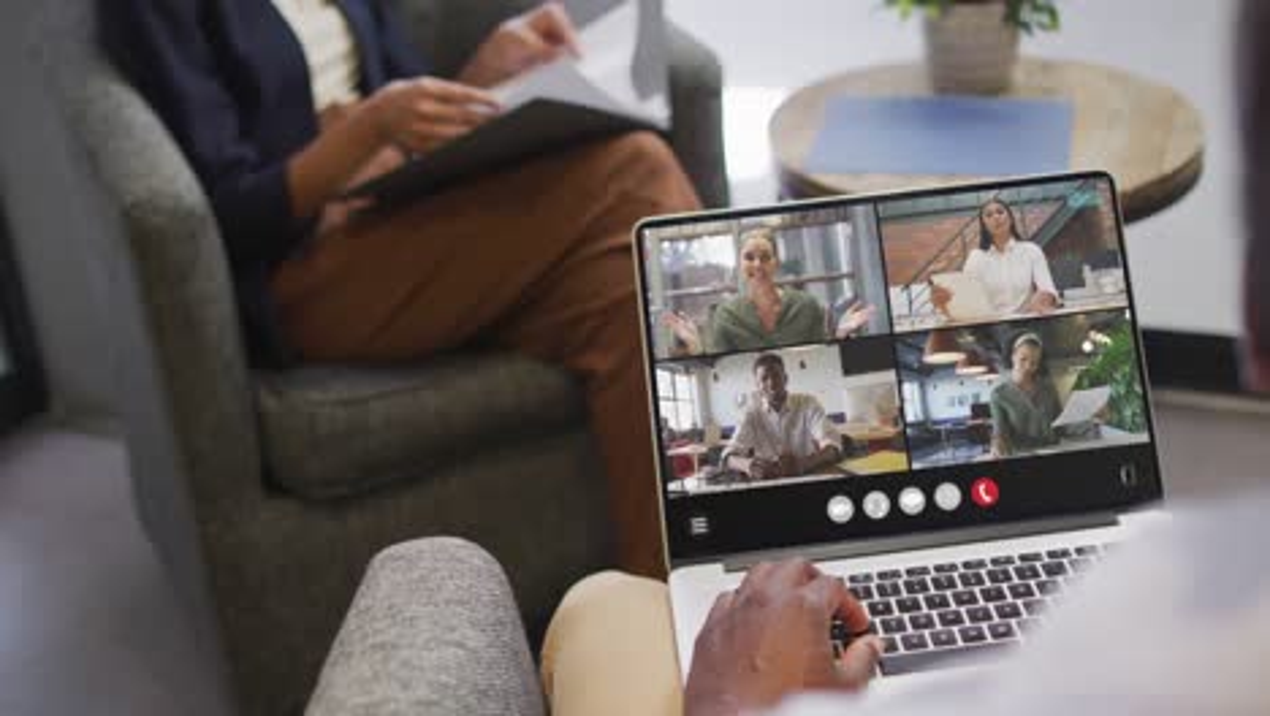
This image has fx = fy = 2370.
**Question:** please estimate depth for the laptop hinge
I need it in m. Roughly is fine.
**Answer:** 1.8

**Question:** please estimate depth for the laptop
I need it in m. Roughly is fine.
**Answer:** 1.8

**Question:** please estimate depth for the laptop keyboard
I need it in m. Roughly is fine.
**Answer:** 1.7

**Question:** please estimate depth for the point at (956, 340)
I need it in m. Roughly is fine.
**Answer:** 1.8

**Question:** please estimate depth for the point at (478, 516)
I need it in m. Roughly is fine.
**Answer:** 2.6

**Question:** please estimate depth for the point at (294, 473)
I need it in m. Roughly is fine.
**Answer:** 2.4

